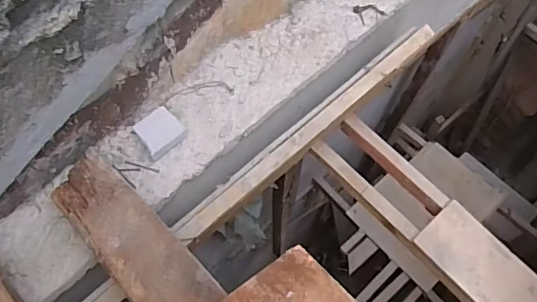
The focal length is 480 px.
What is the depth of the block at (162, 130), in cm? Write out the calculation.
Opposite edges: (144, 143), (177, 119)
True size ~ 8.0 cm
Apparent size = sqrt((177 - 144)**2 + (143 - 119)**2) = 41 px
Distance from the camera = focal length * true size / apparent size = 480 * 8.0 / 41 = 93.7 cm
